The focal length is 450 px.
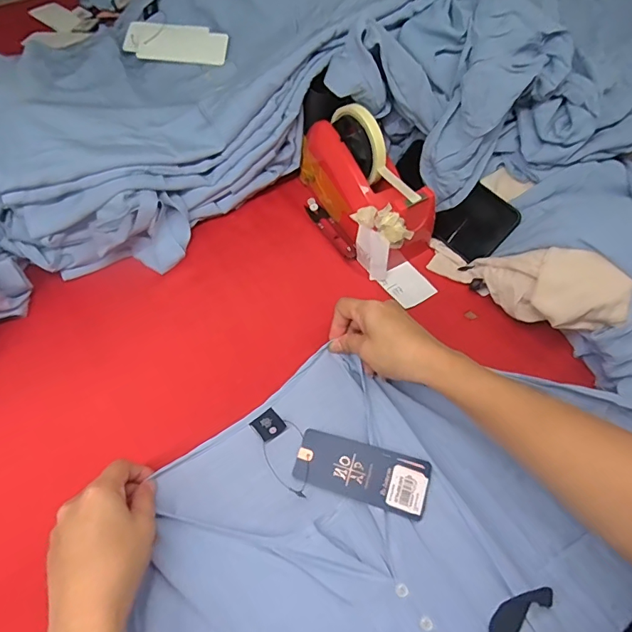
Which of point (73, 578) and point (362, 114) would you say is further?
point (362, 114)

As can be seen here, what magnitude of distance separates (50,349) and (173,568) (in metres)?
0.27

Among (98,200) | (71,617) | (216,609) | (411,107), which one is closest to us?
(71,617)

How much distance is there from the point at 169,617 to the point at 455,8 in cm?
65.1

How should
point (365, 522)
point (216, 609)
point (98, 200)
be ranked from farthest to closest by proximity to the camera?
point (98, 200) > point (365, 522) > point (216, 609)

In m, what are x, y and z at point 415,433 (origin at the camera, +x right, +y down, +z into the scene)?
(0.095, 0.111, 0.428)

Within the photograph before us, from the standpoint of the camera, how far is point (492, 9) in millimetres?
489

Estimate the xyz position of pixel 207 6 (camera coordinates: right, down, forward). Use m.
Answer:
(-0.146, -0.415, 0.606)

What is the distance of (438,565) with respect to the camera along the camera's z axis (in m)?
0.38

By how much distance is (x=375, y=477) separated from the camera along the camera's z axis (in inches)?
15.93

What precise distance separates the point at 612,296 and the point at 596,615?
27.4 cm

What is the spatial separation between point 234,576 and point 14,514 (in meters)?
0.23

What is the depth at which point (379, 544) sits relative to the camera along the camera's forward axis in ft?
1.26

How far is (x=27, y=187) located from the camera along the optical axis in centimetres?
44.7

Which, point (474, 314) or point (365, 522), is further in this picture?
point (474, 314)

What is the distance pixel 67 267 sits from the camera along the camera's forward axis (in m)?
0.51

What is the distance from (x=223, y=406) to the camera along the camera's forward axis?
470mm

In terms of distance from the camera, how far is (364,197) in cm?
51.4

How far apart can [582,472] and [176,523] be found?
322 millimetres

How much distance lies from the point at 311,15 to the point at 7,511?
636mm

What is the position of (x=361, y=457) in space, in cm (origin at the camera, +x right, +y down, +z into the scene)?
(4.2, 12.9, 41.3)

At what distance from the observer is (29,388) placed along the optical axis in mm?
463

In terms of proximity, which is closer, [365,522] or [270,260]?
[365,522]
